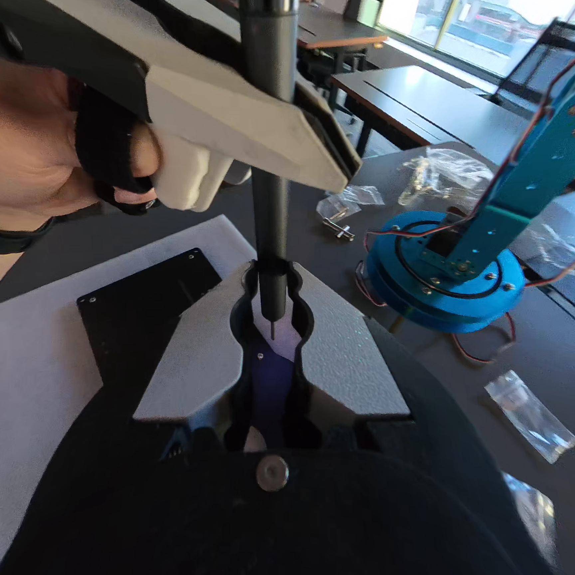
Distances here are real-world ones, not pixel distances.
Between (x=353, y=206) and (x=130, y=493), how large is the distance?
1.282 feet

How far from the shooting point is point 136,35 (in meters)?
0.073

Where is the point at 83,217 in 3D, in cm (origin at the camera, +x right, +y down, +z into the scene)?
(-27.1, -9.3, 34.3)

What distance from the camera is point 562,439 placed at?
23.2 cm

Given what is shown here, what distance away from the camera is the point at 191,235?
32.9cm

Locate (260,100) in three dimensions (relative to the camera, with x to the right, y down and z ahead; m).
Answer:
(-0.008, -0.054, 0.077)

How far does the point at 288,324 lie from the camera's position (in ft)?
0.880

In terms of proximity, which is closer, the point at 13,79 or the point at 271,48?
the point at 271,48

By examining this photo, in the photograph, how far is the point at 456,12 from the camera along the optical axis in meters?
3.039

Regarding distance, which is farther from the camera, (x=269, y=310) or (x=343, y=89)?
(x=343, y=89)

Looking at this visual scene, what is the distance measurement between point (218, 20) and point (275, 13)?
4.6 centimetres

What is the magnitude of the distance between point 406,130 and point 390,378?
66.76 inches

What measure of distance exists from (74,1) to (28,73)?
47 millimetres

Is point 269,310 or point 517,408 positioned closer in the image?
point 269,310

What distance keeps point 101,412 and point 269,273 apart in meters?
0.091

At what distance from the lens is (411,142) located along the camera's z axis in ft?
4.761

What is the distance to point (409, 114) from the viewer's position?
150.6 cm

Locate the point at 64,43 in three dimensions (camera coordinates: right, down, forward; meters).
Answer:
(-0.057, -0.063, 0.066)

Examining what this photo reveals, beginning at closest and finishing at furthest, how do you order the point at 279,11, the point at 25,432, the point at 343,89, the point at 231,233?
the point at 279,11
the point at 25,432
the point at 231,233
the point at 343,89

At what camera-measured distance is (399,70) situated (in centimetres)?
194.6

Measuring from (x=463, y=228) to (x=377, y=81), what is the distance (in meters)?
2.095

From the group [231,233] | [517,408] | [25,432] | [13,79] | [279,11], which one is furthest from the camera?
[231,233]

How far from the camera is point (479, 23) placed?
2899 millimetres
